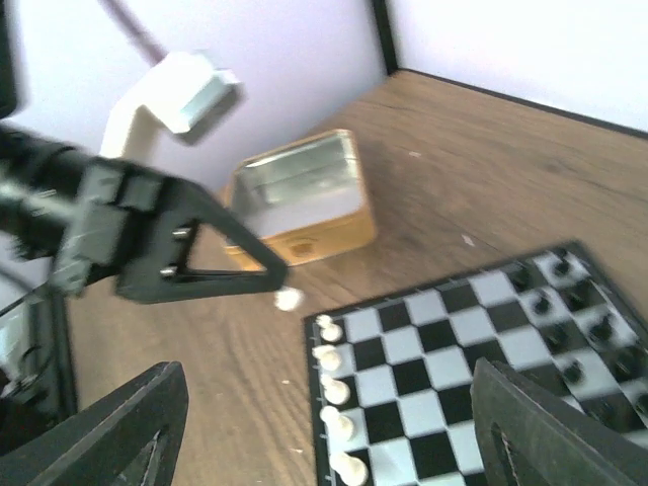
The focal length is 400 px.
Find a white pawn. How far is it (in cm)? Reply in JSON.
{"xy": [340, 425], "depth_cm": 32.1}
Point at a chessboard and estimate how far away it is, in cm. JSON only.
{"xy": [543, 313], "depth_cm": 33.7}
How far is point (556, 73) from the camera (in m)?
0.530
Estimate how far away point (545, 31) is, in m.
0.507
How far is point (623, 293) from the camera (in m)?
0.343
